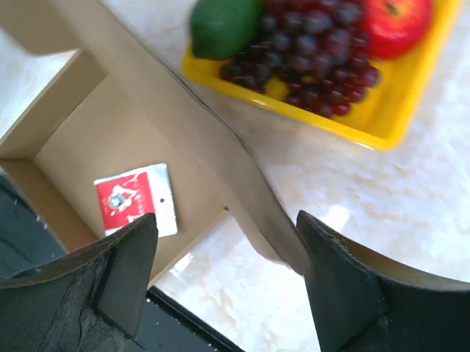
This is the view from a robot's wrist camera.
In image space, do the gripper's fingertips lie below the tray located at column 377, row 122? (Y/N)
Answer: Y.
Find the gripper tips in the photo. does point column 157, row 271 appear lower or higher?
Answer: Lower.
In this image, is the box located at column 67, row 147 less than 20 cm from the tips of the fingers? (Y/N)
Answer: N.
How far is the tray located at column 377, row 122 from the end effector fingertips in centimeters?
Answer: 26.2
